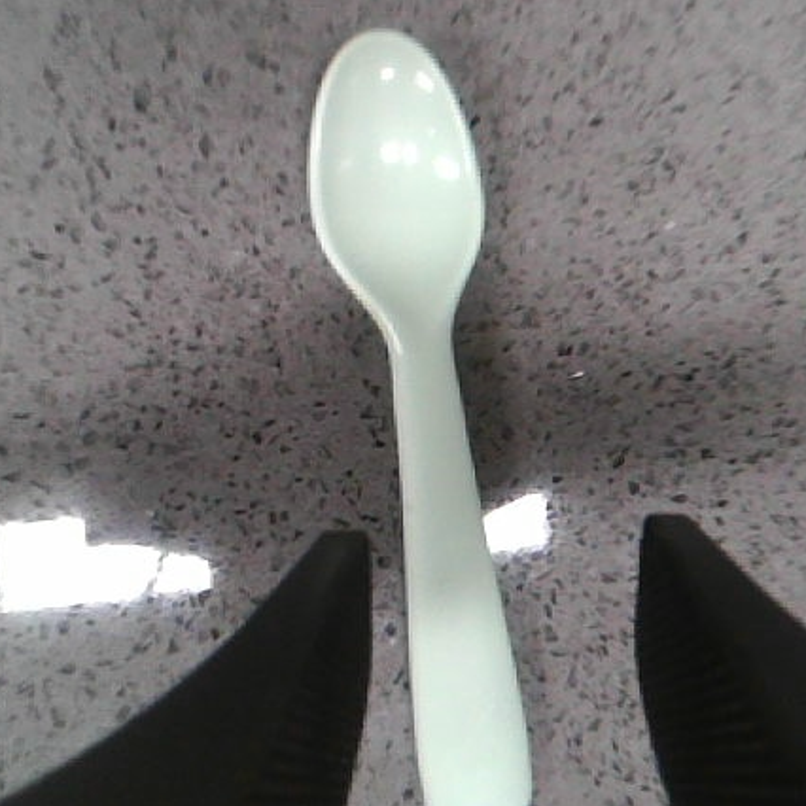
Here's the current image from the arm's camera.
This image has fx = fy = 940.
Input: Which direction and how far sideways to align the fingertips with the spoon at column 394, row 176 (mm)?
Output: Around 19 mm left.
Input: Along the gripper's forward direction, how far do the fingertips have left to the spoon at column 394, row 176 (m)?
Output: 0.080 m along the approach axis.
